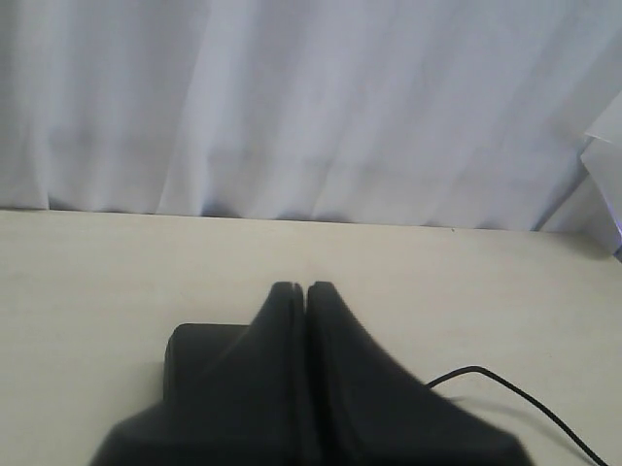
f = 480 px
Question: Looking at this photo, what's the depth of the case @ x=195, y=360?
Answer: 43 centimetres

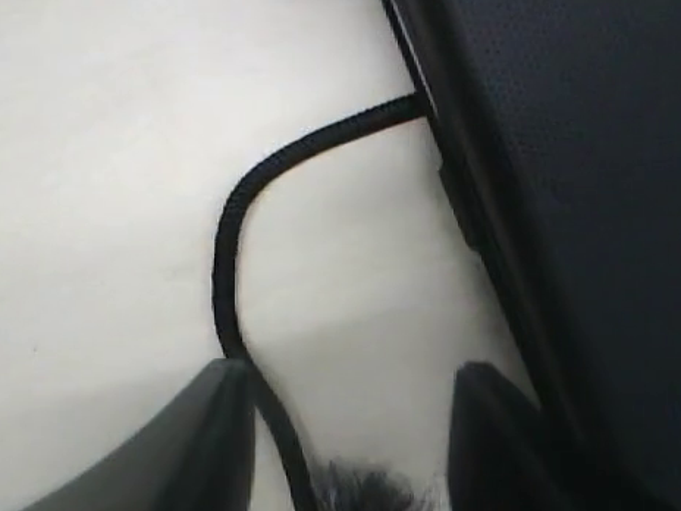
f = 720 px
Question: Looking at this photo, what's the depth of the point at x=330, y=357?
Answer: 23 centimetres

